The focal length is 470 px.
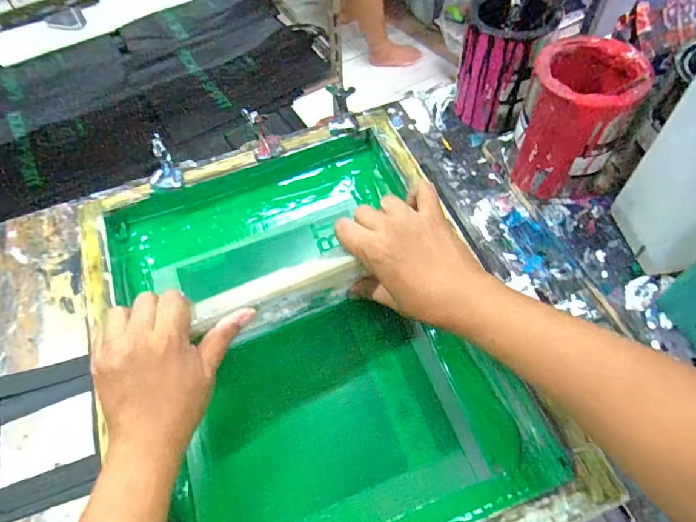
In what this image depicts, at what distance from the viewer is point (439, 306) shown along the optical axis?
0.39m

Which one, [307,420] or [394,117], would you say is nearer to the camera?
[307,420]

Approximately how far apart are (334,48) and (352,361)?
1.14 metres

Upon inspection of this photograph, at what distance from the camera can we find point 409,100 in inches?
27.57

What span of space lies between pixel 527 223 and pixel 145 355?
43.6 centimetres

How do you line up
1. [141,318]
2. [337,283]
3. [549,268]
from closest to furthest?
[141,318], [337,283], [549,268]

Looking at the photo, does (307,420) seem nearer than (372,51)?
Yes

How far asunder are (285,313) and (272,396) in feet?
0.29

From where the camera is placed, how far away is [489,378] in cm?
46.9

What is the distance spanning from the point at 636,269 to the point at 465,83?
12.23 inches

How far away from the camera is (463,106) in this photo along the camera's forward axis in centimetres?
65.0

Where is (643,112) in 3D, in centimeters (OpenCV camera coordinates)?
(33.3, -16.8, 53.4)

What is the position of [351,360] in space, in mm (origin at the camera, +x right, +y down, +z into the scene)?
(4, 103, 491)

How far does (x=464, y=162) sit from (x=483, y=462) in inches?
14.63

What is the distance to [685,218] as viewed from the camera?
0.44m

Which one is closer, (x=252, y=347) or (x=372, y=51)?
(x=252, y=347)

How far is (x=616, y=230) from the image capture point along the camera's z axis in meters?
0.53

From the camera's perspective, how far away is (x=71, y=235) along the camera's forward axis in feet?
1.98

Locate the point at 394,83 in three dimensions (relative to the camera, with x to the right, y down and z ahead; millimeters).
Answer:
(198, -762, 2038)

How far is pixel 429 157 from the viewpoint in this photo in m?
0.64

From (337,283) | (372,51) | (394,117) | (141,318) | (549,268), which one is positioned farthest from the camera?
(372,51)

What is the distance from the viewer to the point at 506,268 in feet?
1.76

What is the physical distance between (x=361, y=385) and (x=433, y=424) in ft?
0.26
